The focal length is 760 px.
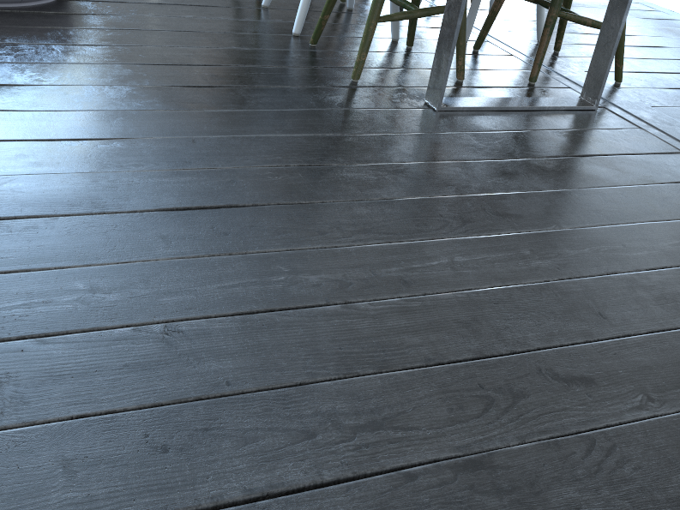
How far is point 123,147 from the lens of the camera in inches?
66.9

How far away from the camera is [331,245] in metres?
1.48

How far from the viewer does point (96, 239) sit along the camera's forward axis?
1365 mm

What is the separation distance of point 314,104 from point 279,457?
131cm

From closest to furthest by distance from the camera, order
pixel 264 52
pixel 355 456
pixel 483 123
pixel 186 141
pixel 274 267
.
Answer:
pixel 355 456 → pixel 274 267 → pixel 186 141 → pixel 483 123 → pixel 264 52

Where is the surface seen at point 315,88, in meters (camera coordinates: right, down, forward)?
(-0.07, -0.50, 2.24)

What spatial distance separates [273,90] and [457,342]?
1145 mm

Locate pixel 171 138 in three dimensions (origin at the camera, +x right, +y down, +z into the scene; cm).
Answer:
(-41, -28, 178)

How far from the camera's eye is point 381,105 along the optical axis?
2.20 meters

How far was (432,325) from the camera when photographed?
1.32m

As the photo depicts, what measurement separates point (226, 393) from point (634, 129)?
1.77m

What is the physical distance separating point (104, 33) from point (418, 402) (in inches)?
69.7

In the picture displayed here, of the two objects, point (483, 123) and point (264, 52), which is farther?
point (264, 52)

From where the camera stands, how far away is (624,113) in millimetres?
2491

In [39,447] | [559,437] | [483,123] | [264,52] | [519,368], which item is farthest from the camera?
[264,52]

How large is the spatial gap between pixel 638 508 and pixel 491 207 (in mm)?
808

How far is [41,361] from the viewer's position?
109cm

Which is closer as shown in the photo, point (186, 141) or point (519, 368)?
point (519, 368)

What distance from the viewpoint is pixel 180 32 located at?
2513 mm

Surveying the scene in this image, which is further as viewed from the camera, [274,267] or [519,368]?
[274,267]

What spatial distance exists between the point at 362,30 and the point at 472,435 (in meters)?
2.11

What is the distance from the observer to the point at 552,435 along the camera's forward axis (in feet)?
3.77

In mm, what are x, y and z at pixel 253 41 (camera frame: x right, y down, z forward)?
(-300, -740, 2548)
